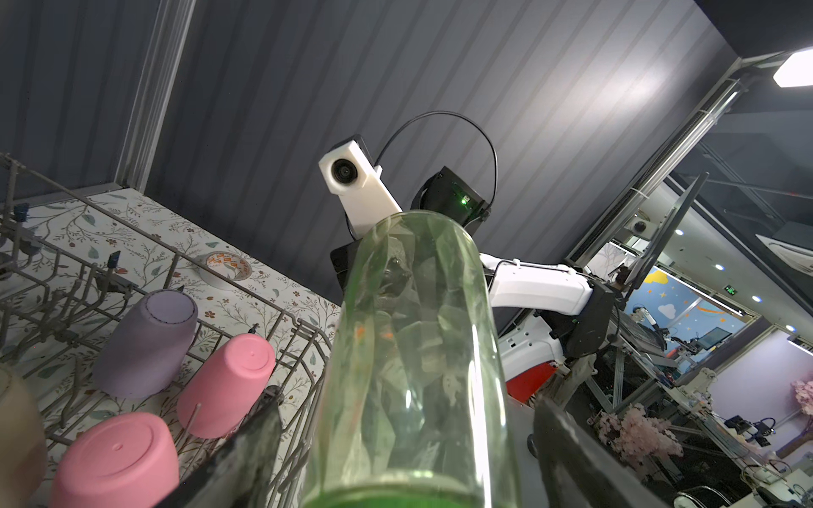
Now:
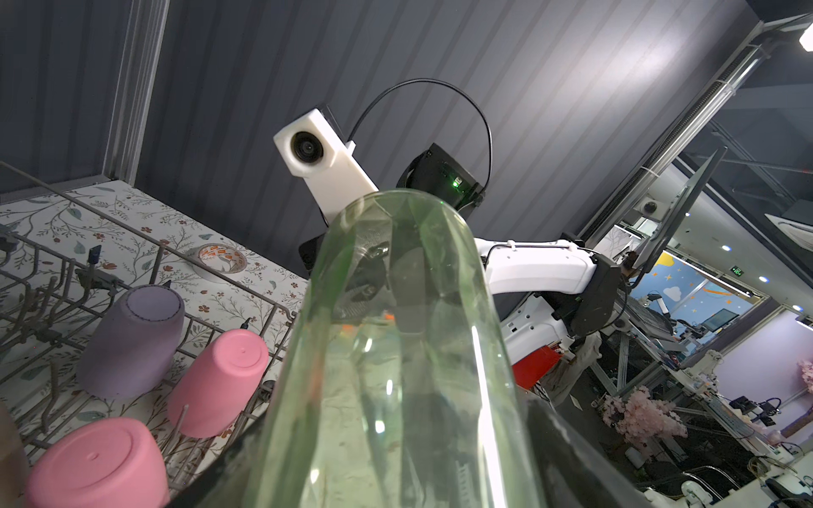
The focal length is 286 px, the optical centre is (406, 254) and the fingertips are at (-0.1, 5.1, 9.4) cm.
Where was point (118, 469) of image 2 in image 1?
[140, 460]
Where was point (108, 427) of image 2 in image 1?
[131, 420]
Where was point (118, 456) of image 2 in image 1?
[140, 447]
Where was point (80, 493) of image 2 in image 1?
[106, 480]
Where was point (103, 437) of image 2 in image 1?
[127, 429]
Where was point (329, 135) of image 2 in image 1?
[362, 161]
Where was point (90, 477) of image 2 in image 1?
[115, 466]
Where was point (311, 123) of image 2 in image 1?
[349, 152]
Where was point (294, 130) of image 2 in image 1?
[335, 157]
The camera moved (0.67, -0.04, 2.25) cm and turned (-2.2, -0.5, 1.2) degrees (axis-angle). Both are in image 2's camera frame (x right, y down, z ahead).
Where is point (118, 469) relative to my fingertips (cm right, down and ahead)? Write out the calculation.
Same point in image 1: (140, 460)
Lens distortion: small
With the camera's turn undone = (140, 460) rotated by (2.2, 0.5, -1.2) degrees = (156, 447)
Disparity in x = 156 − 118 = 38 px
Pixels from centre = 156 − 406 = -250 px
Depth = (focal length × move right − pixels from centre × move ahead) ÷ disparity = (286 × 0.67 − (-250) × 2.25) ÷ 38 = (191.62 − (-562.5)) ÷ 38 = 754.12 ÷ 38 = 19.8 cm
Right of the camera ≈ -20.1 cm
Down from the camera ≈ 14.0 cm
From the fingertips = (right, down, depth) − fingertips = (-20.1, 14.0, 19.8) − (-0.1, 5.1, 9.4) = (-20.0, 8.9, 10.4) cm
Is that point where the fingertips would close? no
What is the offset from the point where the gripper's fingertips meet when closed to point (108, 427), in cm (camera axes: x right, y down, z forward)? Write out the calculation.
Same point in image 1: (131, 420)
Lens distortion: small
With the camera's turn undone = (131, 420) rotated by (2.2, 0.5, -1.2) degrees = (145, 410)
Disparity in x = 145 − 108 = 37 px
Pixels from centre = 145 − 406 = -261 px
Depth = (focal length × move right − pixels from centre × move ahead) ÷ disparity = (286 × 0.67 − (-261) × 2.25) ÷ 37 = (191.62 − (-587.25)) ÷ 37 = 778.87 ÷ 37 = 21.1 cm
Right of the camera ≈ -22.2 cm
Down from the camera ≈ 12.0 cm
From the fingertips = (right, down, depth) − fingertips = (-22.2, 12.0, 21.1) − (-0.1, 5.1, 9.4) = (-22.1, 6.9, 11.7) cm
Is that point where the fingertips would close? no
